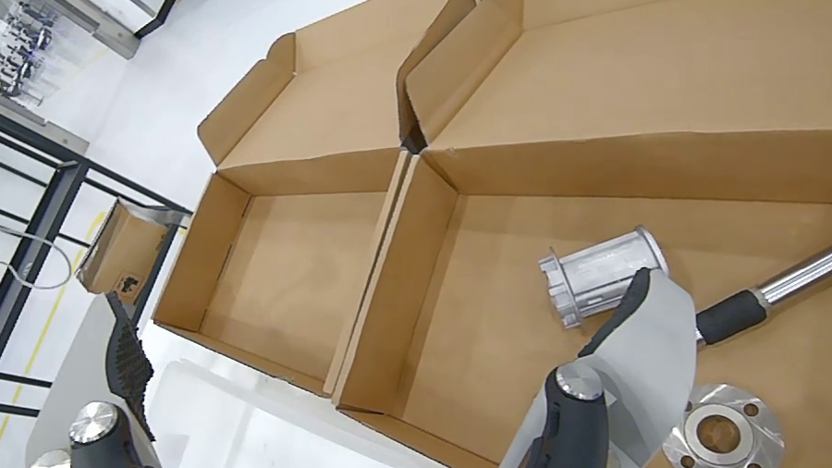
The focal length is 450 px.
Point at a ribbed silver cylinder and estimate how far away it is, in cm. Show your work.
Location: (601, 270)
Edge pixels: (550, 297), (657, 244)
Apparent span = √((657 − 550)² + (297 − 244)²) = 119 px
Physical span ≈ 6.7 cm
Depth = focal length × physical span / apparent span = 450 × 6.7 / 119 = 25.3 cm
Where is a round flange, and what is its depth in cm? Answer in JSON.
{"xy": [721, 438], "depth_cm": 21.5}
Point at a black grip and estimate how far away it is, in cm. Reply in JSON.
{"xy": [733, 316], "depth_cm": 23.2}
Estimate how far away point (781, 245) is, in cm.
24.1
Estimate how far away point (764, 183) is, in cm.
23.8
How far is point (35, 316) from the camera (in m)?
3.223
